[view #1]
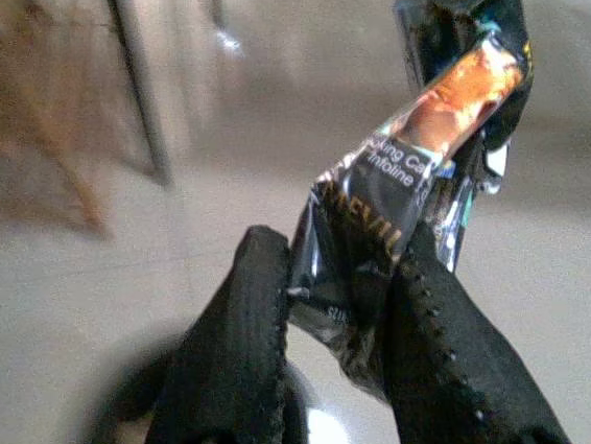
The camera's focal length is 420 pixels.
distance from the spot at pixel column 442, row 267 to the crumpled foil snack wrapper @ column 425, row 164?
1.9 centimetres
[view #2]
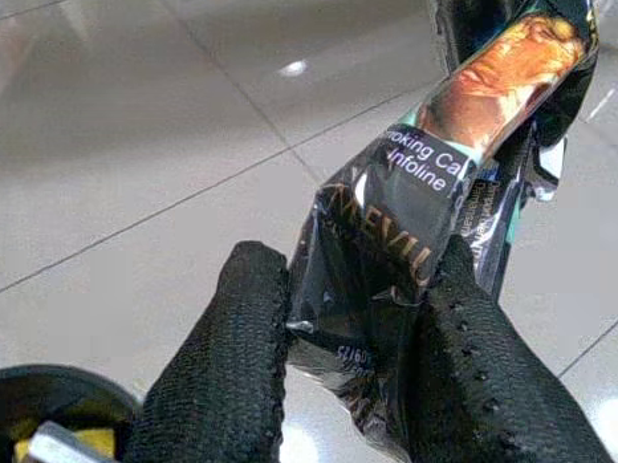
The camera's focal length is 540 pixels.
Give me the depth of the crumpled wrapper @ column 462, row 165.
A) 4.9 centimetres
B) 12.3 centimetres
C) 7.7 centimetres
C)
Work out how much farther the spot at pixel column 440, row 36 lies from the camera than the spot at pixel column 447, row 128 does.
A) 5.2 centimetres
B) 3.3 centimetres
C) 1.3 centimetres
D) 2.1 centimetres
A)
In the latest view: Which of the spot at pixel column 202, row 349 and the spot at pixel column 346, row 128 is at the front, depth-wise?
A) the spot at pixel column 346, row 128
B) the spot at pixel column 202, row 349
B)
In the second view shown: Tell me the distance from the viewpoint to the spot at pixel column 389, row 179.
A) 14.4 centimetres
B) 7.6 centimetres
B)
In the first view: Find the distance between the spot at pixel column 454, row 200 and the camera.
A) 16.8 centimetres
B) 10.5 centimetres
B)
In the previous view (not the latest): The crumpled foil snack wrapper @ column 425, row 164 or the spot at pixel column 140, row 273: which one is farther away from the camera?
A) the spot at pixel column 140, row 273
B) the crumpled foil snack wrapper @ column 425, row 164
A)
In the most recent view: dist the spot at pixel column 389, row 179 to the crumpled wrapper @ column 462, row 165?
1.1 centimetres
